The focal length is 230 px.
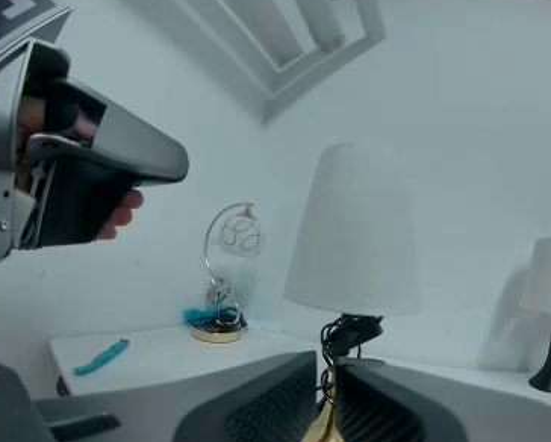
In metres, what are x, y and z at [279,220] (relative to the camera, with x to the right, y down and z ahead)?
(0.013, -0.003, 0.846)

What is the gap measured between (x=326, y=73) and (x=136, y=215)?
3.006ft

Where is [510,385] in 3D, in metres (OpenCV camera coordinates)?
(0.539, 0.386, 0.277)

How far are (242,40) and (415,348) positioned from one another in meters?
1.326

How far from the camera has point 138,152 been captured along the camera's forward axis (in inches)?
5.40

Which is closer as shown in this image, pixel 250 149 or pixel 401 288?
pixel 401 288

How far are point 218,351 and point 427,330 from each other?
56.5cm

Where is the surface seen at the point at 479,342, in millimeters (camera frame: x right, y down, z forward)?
(534, 324, 407)

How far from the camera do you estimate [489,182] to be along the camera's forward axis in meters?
0.486

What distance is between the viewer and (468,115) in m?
0.556

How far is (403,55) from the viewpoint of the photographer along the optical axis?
29.00 inches

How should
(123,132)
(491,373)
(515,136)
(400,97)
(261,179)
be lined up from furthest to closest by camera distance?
(261,179)
(400,97)
(515,136)
(491,373)
(123,132)

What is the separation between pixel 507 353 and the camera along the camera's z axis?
1.153 ft

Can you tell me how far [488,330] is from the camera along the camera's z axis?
40.2cm

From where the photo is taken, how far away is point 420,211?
1.925 ft

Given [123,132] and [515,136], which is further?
[515,136]

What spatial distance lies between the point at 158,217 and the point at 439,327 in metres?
0.846

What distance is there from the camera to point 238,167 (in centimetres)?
89.5

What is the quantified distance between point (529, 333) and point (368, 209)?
66.5cm

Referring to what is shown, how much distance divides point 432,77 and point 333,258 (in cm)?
89.0

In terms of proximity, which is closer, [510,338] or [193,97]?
[510,338]

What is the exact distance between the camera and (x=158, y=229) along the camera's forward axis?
63.6cm

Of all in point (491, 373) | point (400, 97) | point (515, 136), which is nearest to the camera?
point (491, 373)
